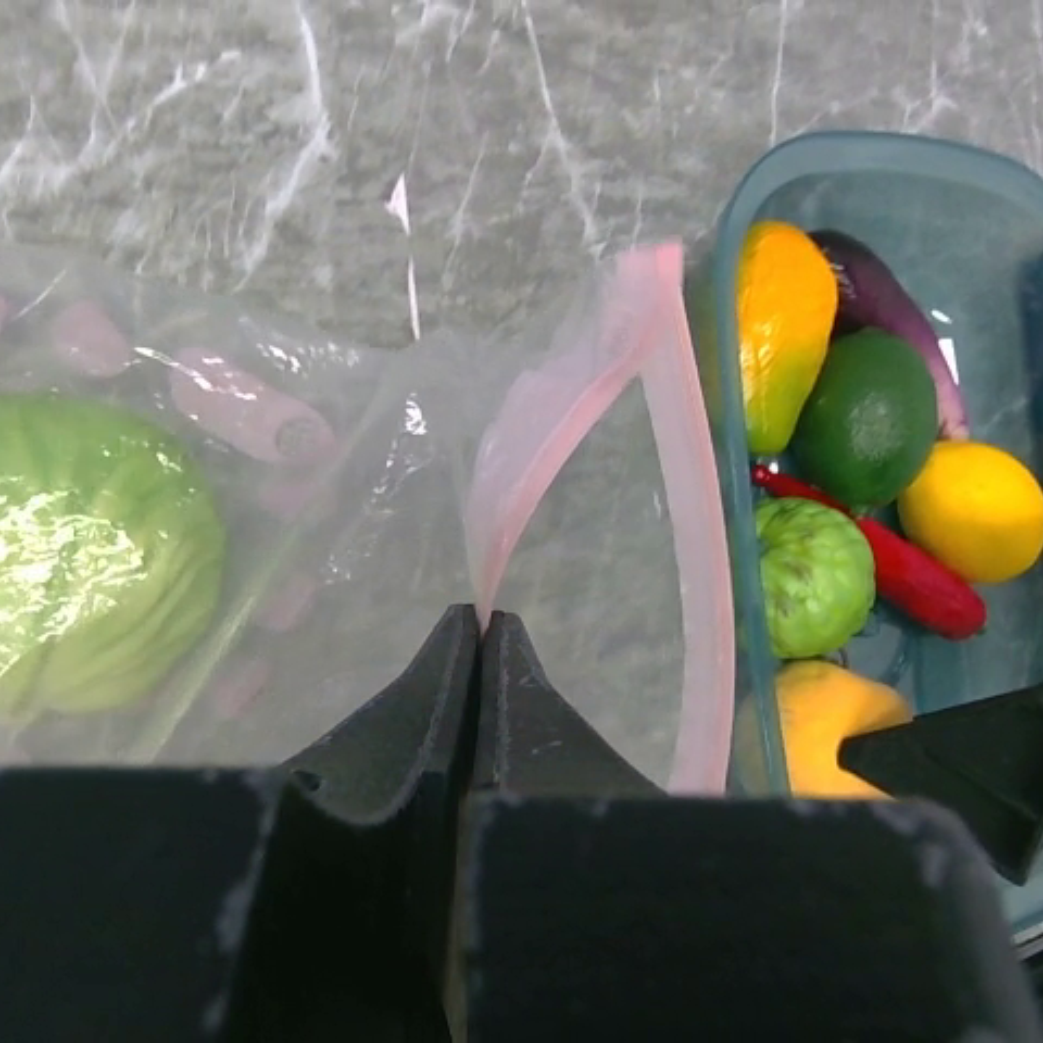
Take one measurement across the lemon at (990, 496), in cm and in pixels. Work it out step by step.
Actual size ≈ 6.5 cm
Endpoints: (941, 562), (1018, 460)
Size in the image = √((1018 - 941)² + (562 - 460)²) = 128 px
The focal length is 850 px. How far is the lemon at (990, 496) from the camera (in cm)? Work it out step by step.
Distance = focal length × actual size / size in the image = 850 × 6.5 / 128 = 43.2 cm
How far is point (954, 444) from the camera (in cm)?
44.0
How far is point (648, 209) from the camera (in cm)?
41.8
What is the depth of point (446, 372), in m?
0.368
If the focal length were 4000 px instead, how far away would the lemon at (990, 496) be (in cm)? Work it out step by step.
Distance = focal length × actual size / size in the image = 4000 × 6.5 / 128 = 203.1 cm
